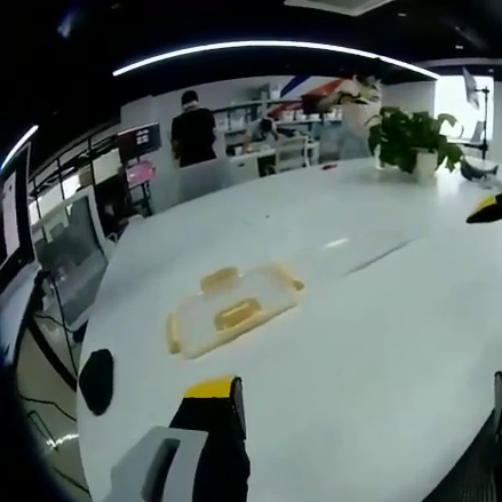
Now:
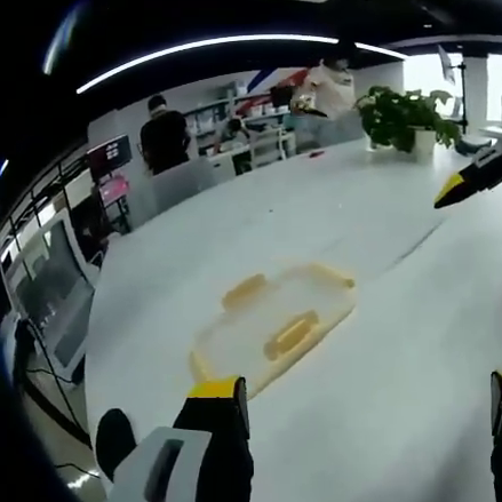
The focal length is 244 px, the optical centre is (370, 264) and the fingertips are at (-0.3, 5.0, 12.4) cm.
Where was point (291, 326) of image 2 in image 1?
[236, 307]
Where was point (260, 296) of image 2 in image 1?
[231, 284]
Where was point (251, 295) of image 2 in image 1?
[224, 281]
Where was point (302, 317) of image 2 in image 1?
[245, 302]
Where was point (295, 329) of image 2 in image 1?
[239, 311]
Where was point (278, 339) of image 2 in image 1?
[223, 314]
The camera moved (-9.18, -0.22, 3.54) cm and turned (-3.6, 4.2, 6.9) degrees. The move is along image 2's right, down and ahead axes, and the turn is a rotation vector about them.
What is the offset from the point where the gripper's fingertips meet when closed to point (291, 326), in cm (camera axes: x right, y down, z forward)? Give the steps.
In image 1: (236, 307)
Lens distortion: too large to triangulate
Estimated depth ≈ 19.4 cm
Right of the camera ≈ -6.7 cm
Down from the camera ≈ 5.2 cm
Offset = (right, down, depth) - fingertips = (-6.7, 5.2, 19.4) - (-0.3, 5.0, 12.4) = (-6.4, 0.2, 7.0) cm
Between the fingers? no
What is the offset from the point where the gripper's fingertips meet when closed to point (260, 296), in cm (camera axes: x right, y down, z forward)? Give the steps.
In image 1: (231, 284)
Lens distortion: too large to triangulate
Estimated depth ≈ 26.6 cm
Right of the camera ≈ -13.1 cm
Down from the camera ≈ 3.8 cm
Offset = (right, down, depth) - fingertips = (-13.1, 3.8, 26.6) - (-0.3, 5.0, 12.4) = (-12.8, -1.2, 14.2) cm
Between the fingers? no
